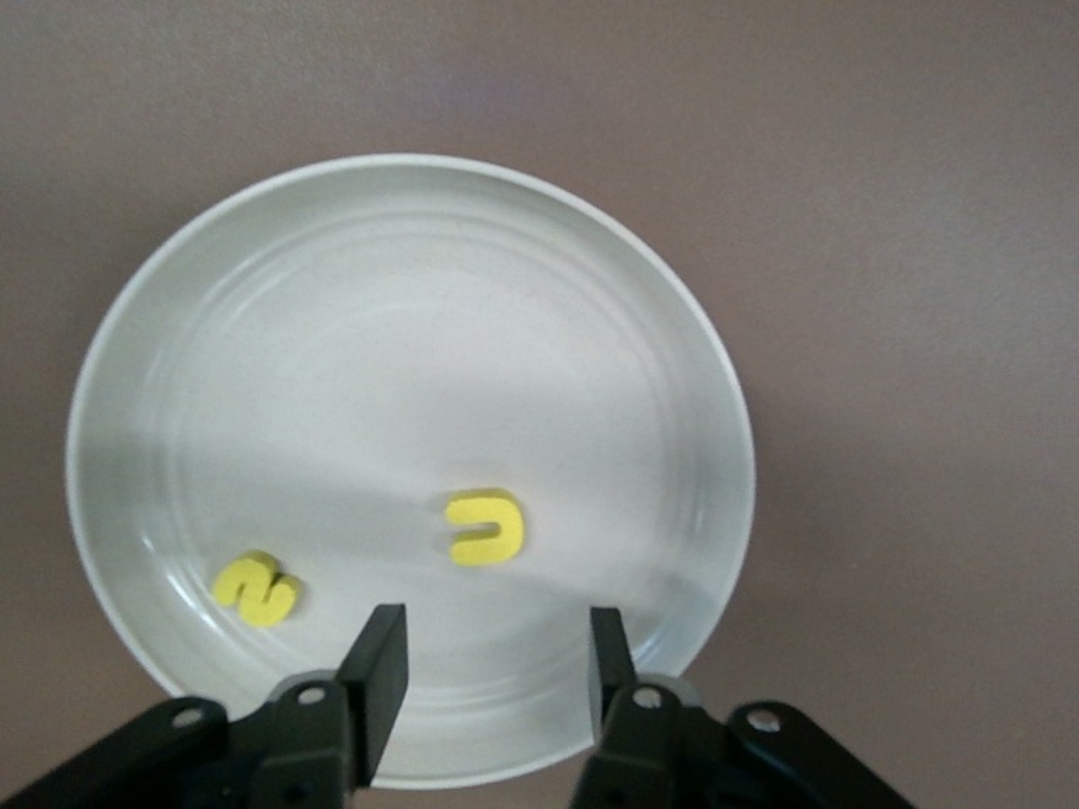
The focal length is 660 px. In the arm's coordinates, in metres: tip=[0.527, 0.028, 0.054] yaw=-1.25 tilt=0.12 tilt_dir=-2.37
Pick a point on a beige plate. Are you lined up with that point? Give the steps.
Beige plate: pixel (403, 336)
Where the gripper would land: (500, 557)
Error right in the image ≈ -0.028 m
Error up in the image ≈ 0.072 m
Image right, in the arm's axes = (cos(yaw), sin(yaw)) = (cos(-1.25), sin(-1.25)) = (0.315, -0.949)
Image up, in the arm's axes = (-sin(yaw), cos(yaw)) = (0.949, 0.315)
Move = error right × image right + error up × image up = -0.028 × (0.315, -0.949) + 0.072 × (0.949, 0.315) = (0.060, 0.049) m
Target = tip + move = (0.527, 0.028) + (0.060, 0.049) = (0.587, 0.077) m
Distance to move = √(0.060² + 0.049²) = 0.077 m
Lined up (within 0.02 m)? 0.077 ≥ 0.02, so no
